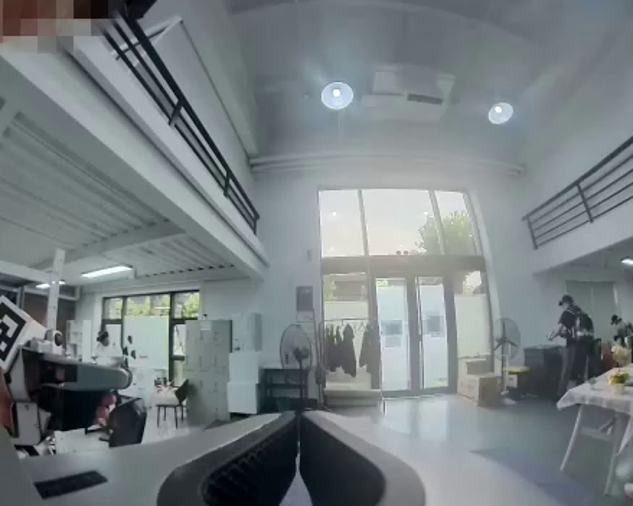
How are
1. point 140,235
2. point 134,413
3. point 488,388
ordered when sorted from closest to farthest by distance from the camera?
point 134,413 → point 140,235 → point 488,388

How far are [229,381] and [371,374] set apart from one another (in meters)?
2.451

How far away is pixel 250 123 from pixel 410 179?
3451 mm

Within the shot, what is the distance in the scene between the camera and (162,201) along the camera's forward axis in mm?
1581

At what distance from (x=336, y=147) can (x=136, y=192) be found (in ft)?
13.119

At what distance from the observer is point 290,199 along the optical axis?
14.648 ft

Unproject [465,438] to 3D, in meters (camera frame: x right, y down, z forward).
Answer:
(1.797, 2.017, 1.665)

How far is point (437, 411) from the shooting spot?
2561 millimetres

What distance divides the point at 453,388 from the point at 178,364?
5.611 m

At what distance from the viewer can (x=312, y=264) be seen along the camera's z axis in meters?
3.942

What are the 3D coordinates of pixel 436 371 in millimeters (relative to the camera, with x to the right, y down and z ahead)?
(2296, 2097, 3406)

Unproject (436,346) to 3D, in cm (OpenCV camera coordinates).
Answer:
(228.9, 166.0, 356.6)

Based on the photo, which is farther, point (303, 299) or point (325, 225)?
point (325, 225)

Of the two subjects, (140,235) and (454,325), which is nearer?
(140,235)

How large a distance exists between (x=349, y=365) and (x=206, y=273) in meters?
3.110

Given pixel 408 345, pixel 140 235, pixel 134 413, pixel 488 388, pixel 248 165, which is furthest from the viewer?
pixel 248 165

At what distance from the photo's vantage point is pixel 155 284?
3973 mm

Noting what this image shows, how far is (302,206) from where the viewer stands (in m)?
4.388

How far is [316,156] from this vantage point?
4315 mm

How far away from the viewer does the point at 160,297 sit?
4140mm

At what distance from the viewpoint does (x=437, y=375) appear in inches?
132.85

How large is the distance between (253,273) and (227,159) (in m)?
1.934
